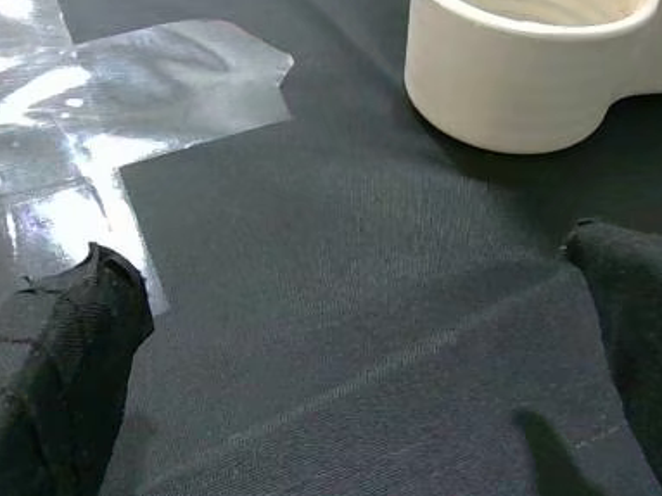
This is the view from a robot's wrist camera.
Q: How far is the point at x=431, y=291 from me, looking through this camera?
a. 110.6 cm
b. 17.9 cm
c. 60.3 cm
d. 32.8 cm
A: b
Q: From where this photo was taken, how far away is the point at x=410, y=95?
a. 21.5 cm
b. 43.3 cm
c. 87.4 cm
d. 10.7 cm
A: a
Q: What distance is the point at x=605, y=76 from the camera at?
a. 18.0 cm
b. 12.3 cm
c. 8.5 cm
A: a
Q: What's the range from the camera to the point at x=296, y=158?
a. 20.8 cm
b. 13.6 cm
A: a
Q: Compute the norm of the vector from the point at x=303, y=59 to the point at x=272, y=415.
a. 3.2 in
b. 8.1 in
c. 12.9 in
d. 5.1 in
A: d
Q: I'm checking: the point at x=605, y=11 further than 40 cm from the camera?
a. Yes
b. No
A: b
